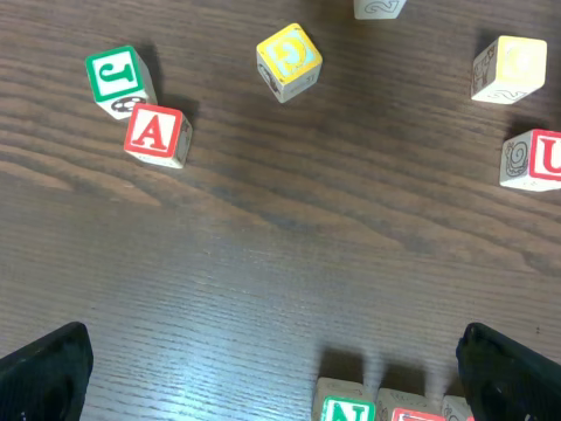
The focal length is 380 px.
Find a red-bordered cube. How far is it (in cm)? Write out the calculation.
Pixel: (158, 136)
Edges: (129, 129), (189, 142)
Size in the image = sqrt((189 - 129)^2 + (142 - 129)^2) = 61 px
True size: about 3.7 cm
Depth = focal length * true size / size in the image = 380 * 3.7 / 61 = 23.0 cm
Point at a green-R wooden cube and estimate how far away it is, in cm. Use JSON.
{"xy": [119, 76], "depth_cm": 22.6}
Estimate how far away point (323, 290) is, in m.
0.246
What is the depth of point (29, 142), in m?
0.254
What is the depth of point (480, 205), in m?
0.250
